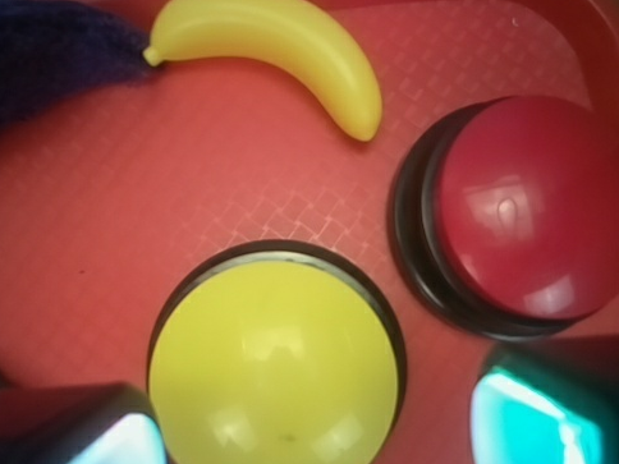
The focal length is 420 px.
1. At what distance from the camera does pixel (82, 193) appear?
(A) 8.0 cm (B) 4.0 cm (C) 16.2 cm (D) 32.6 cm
(C)
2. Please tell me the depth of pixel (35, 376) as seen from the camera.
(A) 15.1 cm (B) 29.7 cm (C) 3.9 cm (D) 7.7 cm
(A)
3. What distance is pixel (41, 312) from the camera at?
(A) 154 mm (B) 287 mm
(A)
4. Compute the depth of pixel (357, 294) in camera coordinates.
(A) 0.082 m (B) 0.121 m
(B)
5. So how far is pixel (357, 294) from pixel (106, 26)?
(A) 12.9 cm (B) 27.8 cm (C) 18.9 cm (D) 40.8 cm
(A)
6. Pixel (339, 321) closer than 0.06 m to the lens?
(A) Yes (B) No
(B)
